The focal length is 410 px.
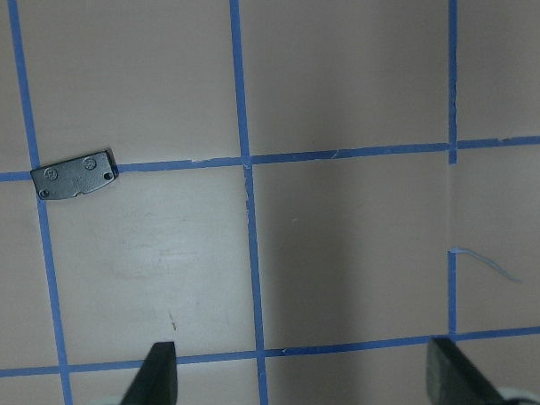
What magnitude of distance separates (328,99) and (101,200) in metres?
0.285

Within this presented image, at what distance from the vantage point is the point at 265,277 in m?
0.497

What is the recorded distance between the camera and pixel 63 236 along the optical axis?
1.572ft

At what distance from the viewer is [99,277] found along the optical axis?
19.22 inches

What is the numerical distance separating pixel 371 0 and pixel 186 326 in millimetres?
435

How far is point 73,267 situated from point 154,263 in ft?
0.314

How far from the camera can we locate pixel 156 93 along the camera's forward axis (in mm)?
461

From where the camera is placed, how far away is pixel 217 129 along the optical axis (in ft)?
1.542

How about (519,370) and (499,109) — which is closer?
(499,109)

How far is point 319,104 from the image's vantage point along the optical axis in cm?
47.1

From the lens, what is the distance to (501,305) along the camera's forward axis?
516mm

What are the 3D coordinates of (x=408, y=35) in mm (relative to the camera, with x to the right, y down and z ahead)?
(157, -188, 465)

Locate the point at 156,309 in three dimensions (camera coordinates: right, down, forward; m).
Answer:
(-0.137, 0.129, 0.497)

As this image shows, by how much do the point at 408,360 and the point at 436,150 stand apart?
0.863 ft

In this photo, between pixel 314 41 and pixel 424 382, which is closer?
pixel 314 41

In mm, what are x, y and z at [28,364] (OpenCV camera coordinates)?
(-294, 198, 499)

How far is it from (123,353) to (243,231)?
21.2 cm

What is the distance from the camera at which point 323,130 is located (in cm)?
47.6

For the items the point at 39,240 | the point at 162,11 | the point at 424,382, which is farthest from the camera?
the point at 424,382

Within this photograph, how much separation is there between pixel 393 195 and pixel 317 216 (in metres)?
0.094

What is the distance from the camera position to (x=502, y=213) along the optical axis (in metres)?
0.499

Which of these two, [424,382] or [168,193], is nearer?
[168,193]

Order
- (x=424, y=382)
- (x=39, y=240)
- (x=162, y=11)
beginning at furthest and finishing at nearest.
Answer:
1. (x=424, y=382)
2. (x=39, y=240)
3. (x=162, y=11)
